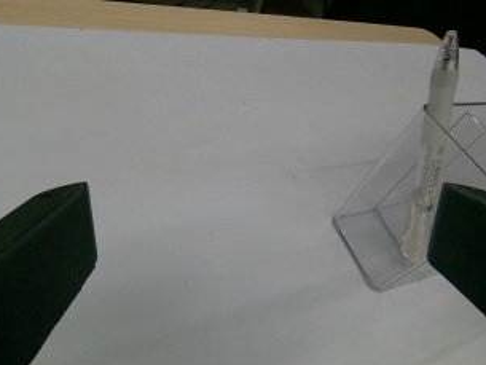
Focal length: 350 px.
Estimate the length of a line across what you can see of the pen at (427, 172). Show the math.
Real size ≈ 12.3 cm
Edges: (412, 263), (452, 30)
Size in the image = √((452 − 412)² + (263 − 30)²) = 236 px
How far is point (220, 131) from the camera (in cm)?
27.5
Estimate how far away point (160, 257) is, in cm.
19.7
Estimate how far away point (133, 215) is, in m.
0.209
